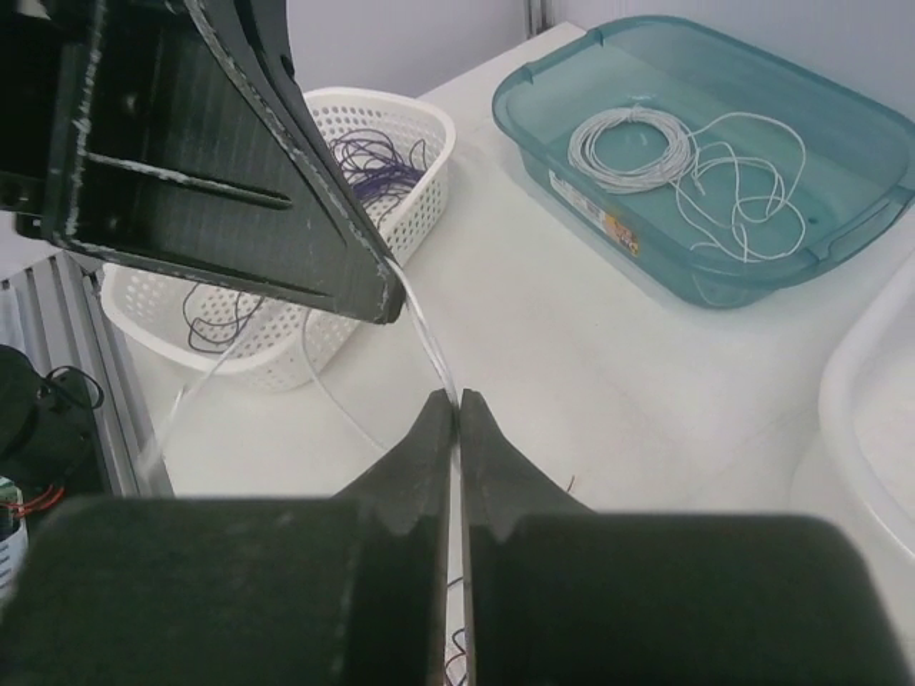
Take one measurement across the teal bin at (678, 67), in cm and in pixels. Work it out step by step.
Physical size ≈ 37.1 cm
Edge pixels: (509, 76), (870, 242)
Apparent size = √((870 - 509)² + (242 - 76)²) = 397 px
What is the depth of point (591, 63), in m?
0.621
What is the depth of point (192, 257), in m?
0.139
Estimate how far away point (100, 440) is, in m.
0.510
